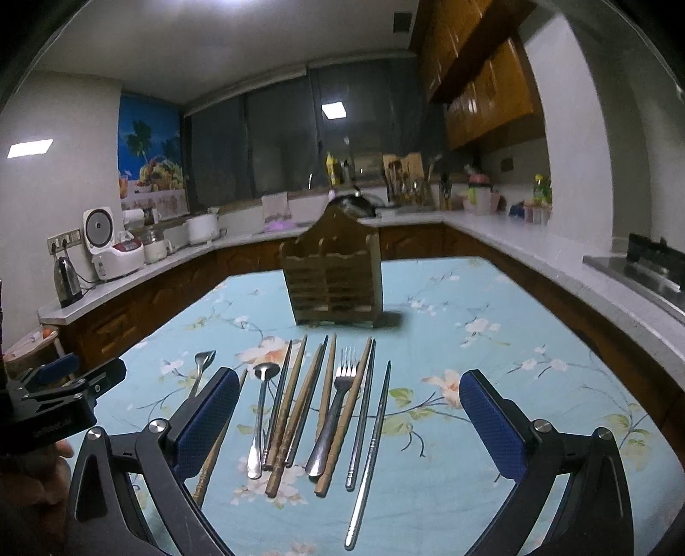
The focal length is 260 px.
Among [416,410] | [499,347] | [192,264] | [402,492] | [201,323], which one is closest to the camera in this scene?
[402,492]

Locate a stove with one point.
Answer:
(642,274)

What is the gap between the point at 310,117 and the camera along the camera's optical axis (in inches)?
68.56

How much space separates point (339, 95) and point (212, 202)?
1396mm

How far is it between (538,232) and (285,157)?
72.49 inches

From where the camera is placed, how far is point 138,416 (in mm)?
211

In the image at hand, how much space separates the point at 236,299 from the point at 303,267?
10.54 inches

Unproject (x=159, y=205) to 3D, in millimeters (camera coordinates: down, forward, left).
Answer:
(-665, 1582, 1457)

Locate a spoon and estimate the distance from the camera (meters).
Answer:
(259,417), 0.224 meters

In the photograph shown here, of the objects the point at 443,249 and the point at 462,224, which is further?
the point at 443,249

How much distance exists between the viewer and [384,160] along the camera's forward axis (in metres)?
1.557

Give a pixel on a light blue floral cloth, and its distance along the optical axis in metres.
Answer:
(492, 342), 0.290 metres

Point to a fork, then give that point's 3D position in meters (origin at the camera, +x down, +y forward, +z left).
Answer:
(336,406), at (0.110, 0.235, 0.010)

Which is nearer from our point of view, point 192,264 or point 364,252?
point 364,252

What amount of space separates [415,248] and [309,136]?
128.4 centimetres

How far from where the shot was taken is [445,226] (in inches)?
48.71

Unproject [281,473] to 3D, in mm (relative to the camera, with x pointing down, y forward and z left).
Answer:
(142, 164, 51)

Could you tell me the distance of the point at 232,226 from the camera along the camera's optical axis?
1.934m

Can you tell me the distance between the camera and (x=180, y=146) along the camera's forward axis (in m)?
1.737

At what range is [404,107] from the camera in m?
1.650

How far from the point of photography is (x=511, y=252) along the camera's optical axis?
547mm
